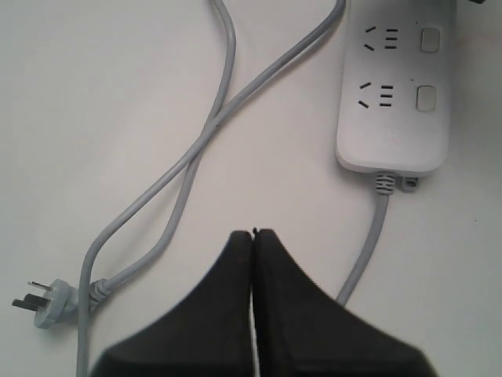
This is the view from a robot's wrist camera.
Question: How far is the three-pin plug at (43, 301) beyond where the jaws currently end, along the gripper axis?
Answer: approximately 13.6 centimeters

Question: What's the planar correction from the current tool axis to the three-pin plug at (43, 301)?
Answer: 15.5 centimeters left and 12.1 centimeters down

